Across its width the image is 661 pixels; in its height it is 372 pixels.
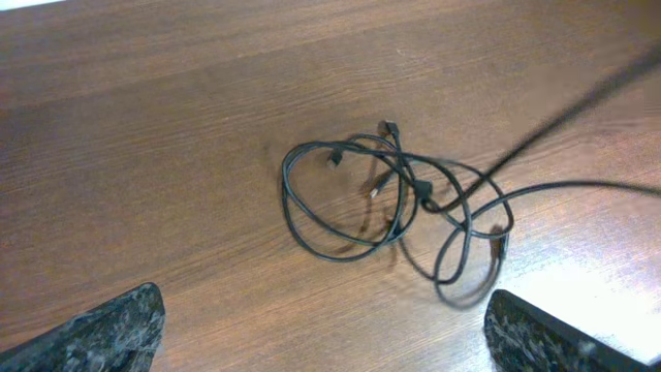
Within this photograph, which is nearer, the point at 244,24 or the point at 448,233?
the point at 448,233

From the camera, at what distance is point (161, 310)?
0.093m

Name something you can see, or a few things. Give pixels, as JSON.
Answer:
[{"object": "cables", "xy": [384, 196]}]

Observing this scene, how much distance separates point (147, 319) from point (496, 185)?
0.484m

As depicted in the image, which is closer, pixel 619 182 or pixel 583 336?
pixel 583 336

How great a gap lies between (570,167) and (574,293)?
183mm

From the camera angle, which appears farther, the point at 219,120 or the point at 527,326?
the point at 219,120

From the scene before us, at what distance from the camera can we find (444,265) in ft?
1.442

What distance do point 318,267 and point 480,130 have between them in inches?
12.18

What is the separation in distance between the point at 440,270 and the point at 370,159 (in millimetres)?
173

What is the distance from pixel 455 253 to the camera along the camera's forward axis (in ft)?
1.460

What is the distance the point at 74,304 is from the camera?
0.373 m

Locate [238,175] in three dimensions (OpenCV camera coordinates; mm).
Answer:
(-121, -15, 433)

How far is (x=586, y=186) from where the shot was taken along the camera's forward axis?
496 millimetres

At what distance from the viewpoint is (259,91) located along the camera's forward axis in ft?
1.528

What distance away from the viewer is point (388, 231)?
0.437 metres

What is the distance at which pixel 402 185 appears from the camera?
0.458m

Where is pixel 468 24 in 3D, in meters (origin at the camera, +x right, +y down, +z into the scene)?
(0.223, -0.264, 0.542)
